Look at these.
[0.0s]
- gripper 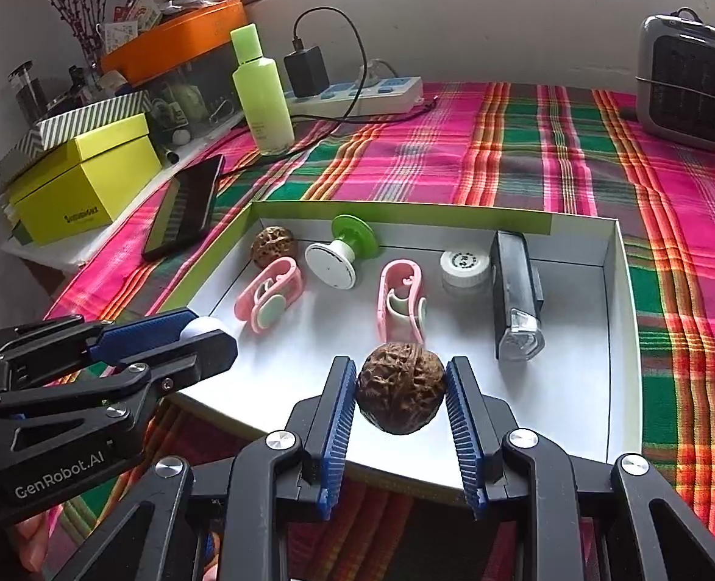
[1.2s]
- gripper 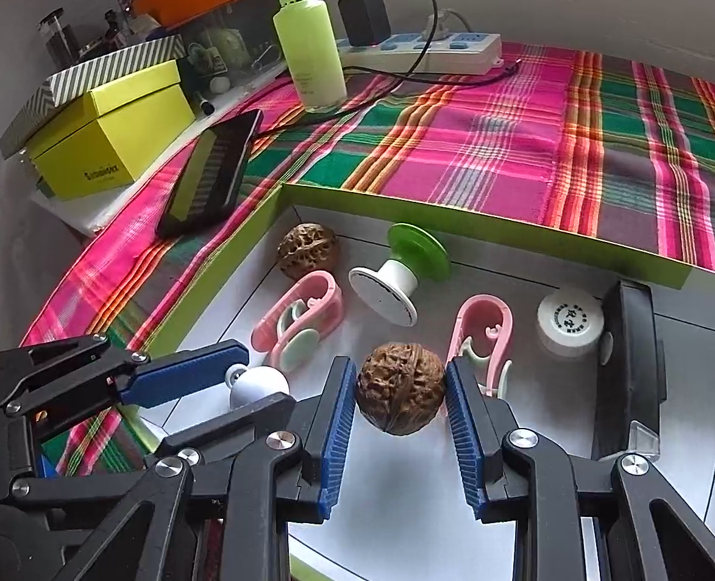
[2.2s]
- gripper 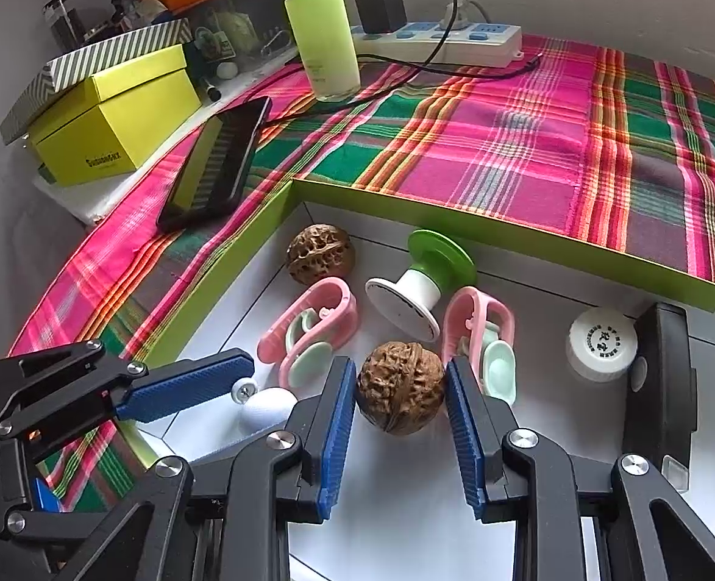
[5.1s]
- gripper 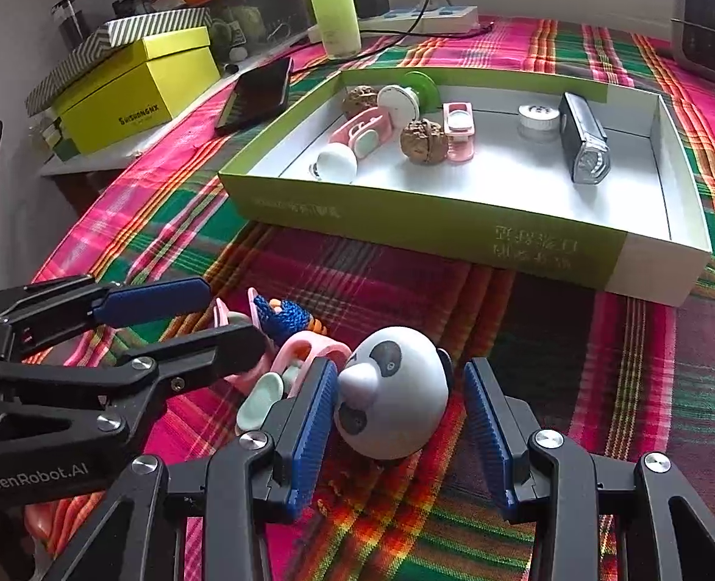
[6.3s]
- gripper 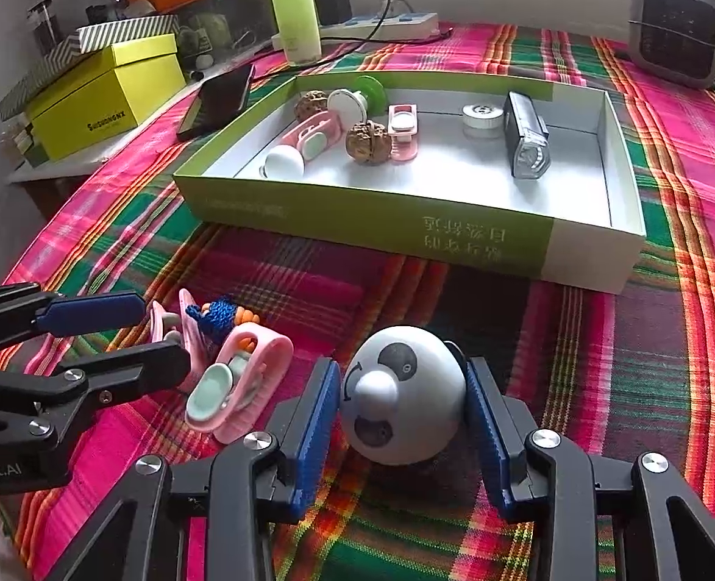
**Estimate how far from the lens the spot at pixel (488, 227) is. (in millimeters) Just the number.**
137

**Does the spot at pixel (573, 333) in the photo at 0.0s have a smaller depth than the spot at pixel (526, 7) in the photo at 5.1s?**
Yes

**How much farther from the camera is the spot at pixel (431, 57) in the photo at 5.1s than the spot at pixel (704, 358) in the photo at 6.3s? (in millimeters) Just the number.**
228

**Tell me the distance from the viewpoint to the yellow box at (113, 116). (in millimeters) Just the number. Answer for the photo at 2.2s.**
318

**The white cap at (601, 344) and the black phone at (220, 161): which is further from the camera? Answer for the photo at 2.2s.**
black phone

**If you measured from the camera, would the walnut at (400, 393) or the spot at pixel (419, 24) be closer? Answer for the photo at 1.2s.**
walnut at (400, 393)

